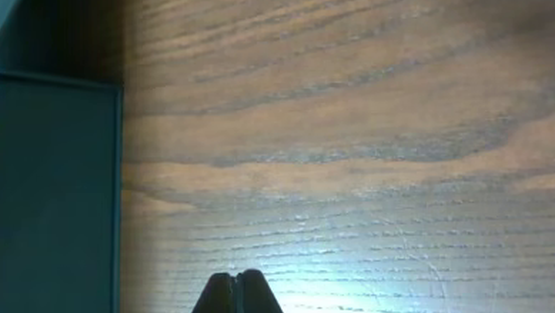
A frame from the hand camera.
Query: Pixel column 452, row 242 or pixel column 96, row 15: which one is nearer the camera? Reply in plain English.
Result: The nearer one is pixel column 452, row 242.
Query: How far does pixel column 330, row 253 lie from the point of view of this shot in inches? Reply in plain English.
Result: Depth: 8.1 in.
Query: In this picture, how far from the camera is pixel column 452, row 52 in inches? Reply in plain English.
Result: Somewhere near 7.2 in.
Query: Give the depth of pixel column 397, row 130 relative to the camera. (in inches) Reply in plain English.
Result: It's about 7.5 in away.
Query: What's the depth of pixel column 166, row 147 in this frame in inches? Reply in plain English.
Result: Roughly 9.4 in from the viewpoint.
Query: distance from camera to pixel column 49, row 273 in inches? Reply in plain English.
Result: Its depth is about 8.4 in.
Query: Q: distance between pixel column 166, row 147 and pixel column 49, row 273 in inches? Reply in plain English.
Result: Best guess: 3.3 in.
